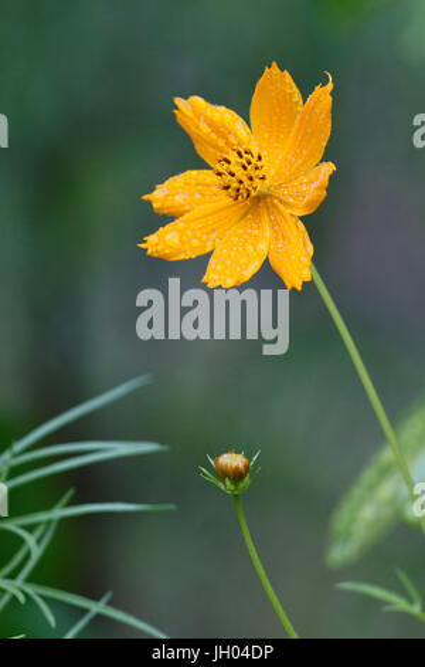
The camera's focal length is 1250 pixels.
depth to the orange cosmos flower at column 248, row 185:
32.0cm
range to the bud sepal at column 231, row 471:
31.0cm
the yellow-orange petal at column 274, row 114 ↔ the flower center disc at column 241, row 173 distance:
1.7cm
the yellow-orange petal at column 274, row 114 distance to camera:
31.2cm
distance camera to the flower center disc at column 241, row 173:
31.6cm
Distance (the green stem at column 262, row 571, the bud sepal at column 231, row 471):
2.7cm
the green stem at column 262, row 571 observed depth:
29.7cm
